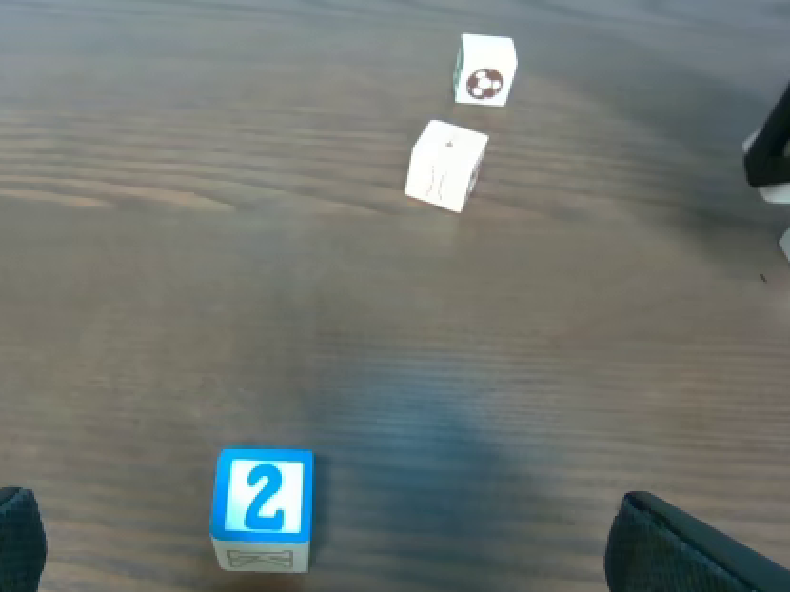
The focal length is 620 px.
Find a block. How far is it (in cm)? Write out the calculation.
Location: (263, 474)
Endpoints: (258, 572), (263, 448)
Apparent size = sqrt((263 - 258)^2 + (572 - 448)^2) = 124 px
Physical size: about 3.9 cm
Depth = focal length * physical size / apparent size = 620 * 3.9 / 124 = 19.5 cm
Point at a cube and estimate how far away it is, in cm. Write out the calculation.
Location: (450, 149)
Endpoints: (432, 202), (456, 128)
Apparent size = sqrt((456 - 432)^2 + (202 - 128)^2) = 78 px
Physical size: about 3.8 cm
Depth = focal length * physical size / apparent size = 620 * 3.8 / 78 = 30.2 cm
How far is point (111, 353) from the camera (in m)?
0.26
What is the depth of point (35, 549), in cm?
9.5
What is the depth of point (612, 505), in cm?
22.0
